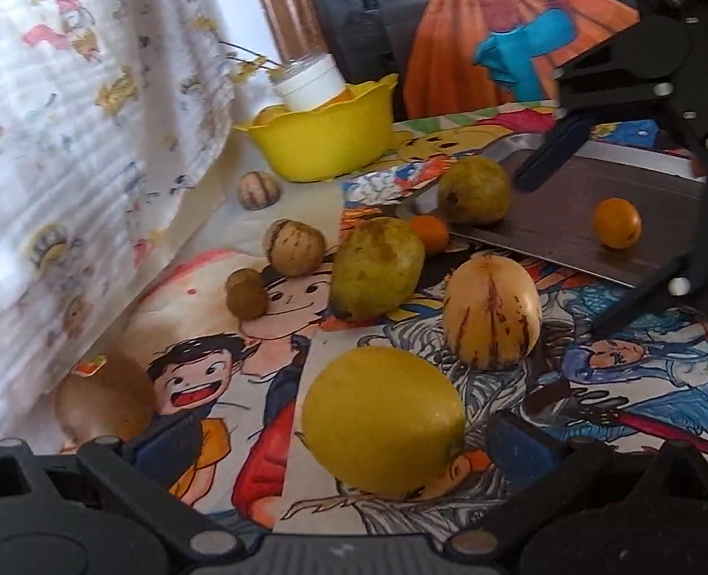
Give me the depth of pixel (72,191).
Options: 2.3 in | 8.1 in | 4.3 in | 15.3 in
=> 8.1 in
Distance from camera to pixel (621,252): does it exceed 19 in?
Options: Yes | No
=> No
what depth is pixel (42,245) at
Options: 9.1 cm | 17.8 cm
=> 17.8 cm
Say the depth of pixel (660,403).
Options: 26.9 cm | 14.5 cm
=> 14.5 cm
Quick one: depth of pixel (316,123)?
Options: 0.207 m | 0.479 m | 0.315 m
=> 0.479 m
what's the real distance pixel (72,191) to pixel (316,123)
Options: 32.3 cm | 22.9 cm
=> 32.3 cm
